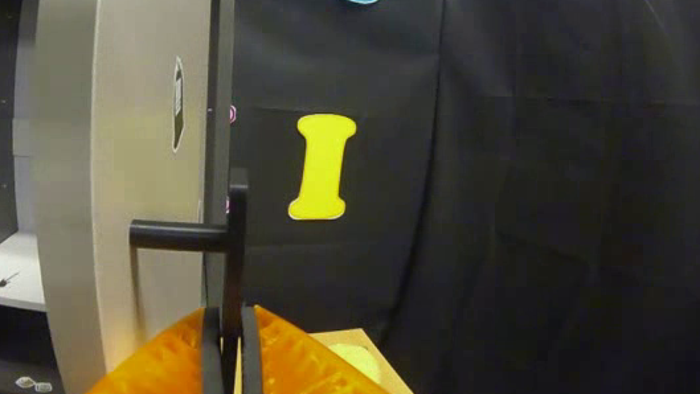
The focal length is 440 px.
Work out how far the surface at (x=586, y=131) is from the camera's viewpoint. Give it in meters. 0.789
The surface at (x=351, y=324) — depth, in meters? 1.202
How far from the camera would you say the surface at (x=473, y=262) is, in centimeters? 106.3
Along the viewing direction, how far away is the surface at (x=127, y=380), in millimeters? 91
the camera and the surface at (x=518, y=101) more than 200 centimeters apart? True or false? false
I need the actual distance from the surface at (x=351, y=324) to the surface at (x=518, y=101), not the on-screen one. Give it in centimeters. 80.3
